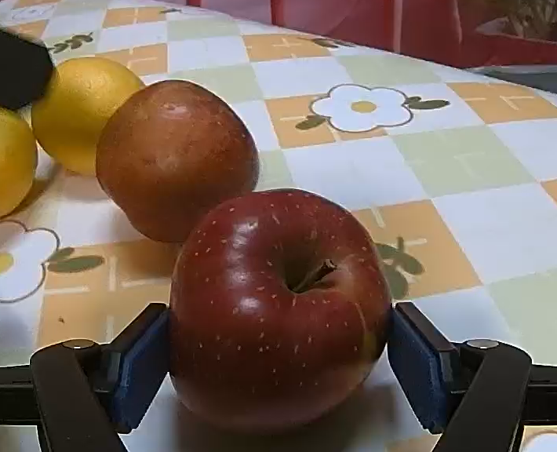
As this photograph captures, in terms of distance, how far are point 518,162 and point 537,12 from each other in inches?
31.14

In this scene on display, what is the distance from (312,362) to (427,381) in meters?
0.028

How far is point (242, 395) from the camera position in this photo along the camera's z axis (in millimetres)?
126

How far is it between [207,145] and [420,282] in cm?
9.3

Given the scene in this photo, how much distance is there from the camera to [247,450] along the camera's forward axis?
0.166 m

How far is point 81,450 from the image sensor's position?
66 millimetres

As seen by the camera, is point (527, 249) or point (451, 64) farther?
point (451, 64)

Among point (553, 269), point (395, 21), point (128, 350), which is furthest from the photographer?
point (395, 21)

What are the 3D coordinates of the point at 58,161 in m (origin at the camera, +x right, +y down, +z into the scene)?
(-0.107, -0.030, 0.269)

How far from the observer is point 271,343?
122 mm

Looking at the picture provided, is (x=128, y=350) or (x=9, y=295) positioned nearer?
(x=128, y=350)

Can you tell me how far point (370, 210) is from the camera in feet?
0.815

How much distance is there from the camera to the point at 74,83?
0.834 feet

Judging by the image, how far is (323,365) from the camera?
0.412 feet

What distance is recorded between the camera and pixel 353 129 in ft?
0.990

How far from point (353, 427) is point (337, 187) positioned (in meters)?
0.123

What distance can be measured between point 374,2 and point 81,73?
2.348 feet

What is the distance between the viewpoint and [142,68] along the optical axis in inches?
15.03

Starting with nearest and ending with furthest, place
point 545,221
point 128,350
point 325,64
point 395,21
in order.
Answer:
point 128,350
point 545,221
point 325,64
point 395,21

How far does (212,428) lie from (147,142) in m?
0.105

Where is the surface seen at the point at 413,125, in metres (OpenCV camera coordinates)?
(0.072, -0.053, 0.301)

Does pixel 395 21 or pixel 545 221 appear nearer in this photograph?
pixel 545 221

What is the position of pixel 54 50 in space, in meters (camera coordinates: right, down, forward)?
(-0.178, -0.136, 0.425)
